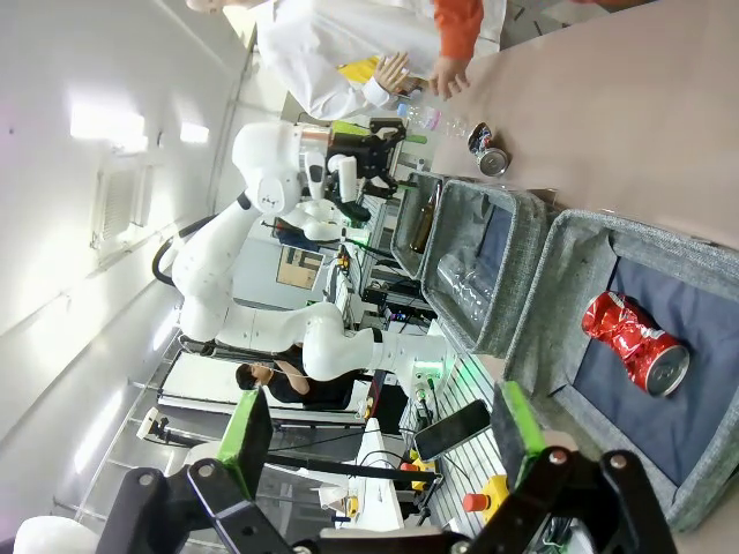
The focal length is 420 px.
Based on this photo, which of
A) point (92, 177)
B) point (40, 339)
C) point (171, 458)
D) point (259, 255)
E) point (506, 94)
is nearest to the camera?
point (506, 94)

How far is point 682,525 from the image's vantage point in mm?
219

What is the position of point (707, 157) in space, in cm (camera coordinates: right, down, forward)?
(32.9, -12.5, 29.7)

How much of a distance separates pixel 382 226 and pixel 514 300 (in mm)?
1904

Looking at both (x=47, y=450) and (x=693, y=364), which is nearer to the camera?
(x=693, y=364)

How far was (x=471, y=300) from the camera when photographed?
72.1 centimetres

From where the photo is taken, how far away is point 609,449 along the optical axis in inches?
14.07

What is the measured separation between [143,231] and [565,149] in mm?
3767

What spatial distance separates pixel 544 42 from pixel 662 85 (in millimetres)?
350

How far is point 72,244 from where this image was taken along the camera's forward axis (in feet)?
7.537

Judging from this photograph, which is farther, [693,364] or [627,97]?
[627,97]

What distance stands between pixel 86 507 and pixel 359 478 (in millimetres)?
2712

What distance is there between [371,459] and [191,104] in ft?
13.274

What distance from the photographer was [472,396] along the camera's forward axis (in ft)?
3.171

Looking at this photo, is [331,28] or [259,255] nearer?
[331,28]

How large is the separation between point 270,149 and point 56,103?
220.5 centimetres

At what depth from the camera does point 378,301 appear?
271.7 centimetres

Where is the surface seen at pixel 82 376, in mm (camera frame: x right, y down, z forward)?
(-2256, 713, 2677)

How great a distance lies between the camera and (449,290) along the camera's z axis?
2.591ft

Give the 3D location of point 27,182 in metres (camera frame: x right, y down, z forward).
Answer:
(-1.922, -0.578, 1.716)

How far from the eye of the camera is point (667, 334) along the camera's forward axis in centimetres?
29.8

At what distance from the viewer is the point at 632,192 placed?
0.406m

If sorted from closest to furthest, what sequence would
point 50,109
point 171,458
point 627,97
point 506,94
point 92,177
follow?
point 627,97, point 506,94, point 50,109, point 92,177, point 171,458
